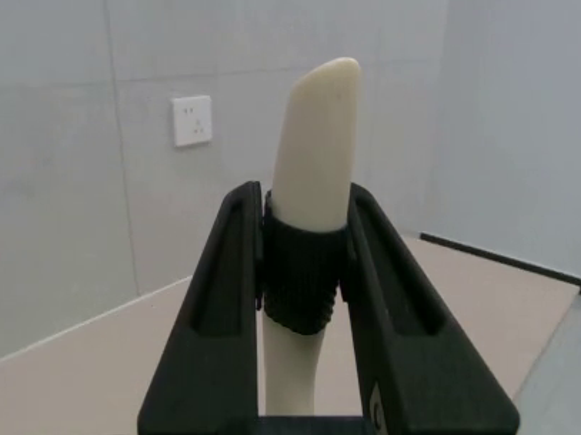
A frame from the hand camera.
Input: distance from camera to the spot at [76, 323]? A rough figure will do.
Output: Approximately 68 centimeters.
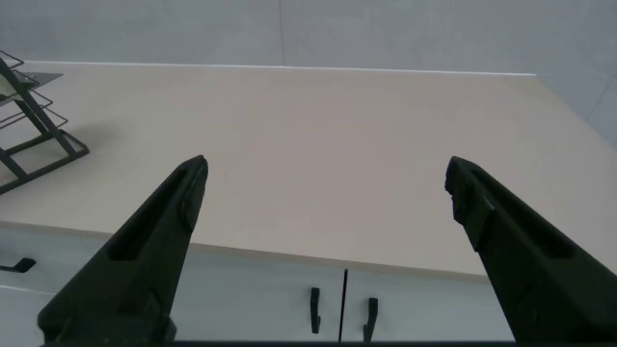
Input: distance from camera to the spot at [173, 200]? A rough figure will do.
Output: Approximately 10 centimeters.
